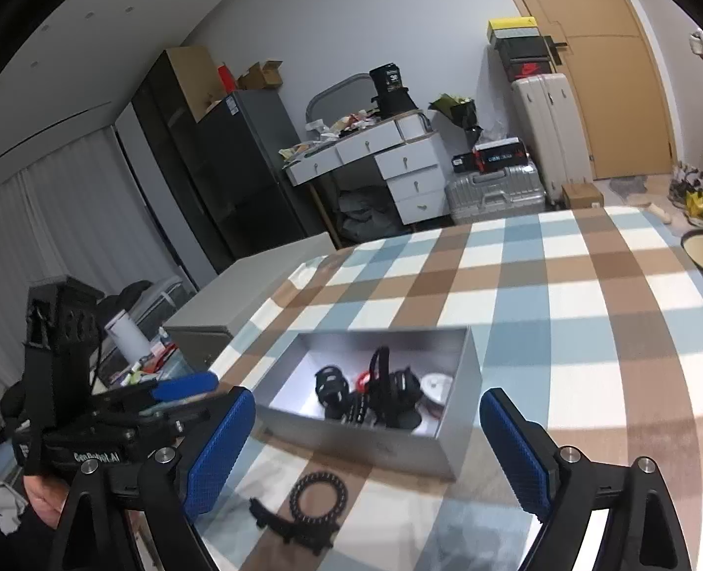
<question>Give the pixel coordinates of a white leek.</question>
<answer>No white leek in this image</answer>
<question>Find the checked tablecloth and give the pixel.</question>
<answer>(582,308)</answer>
